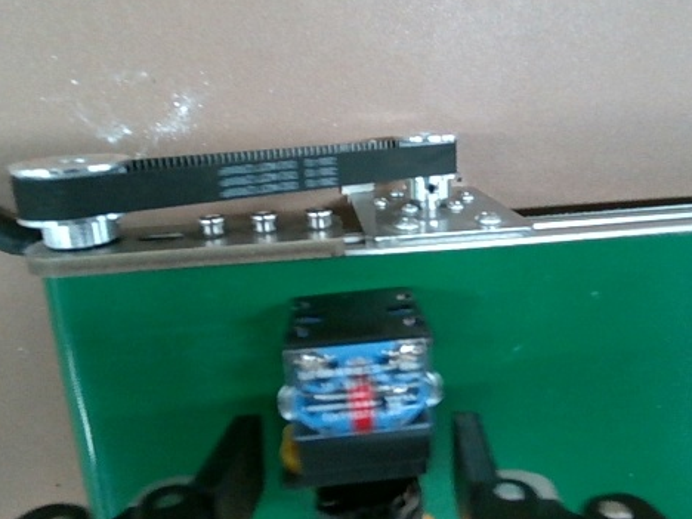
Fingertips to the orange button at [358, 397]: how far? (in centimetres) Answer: 4.1
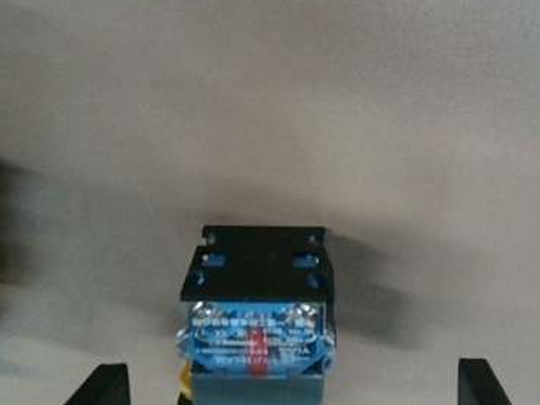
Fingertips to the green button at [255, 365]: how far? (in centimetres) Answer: 3.2
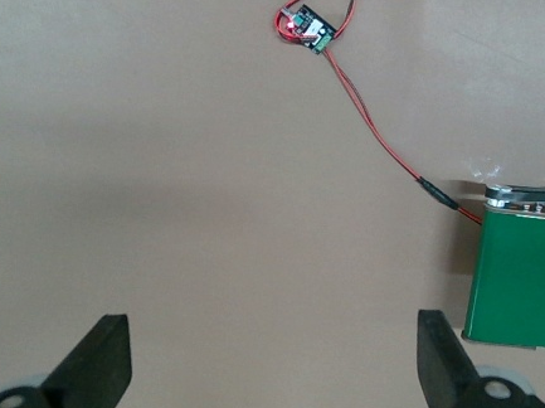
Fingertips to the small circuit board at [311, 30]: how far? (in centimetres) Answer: 42.8
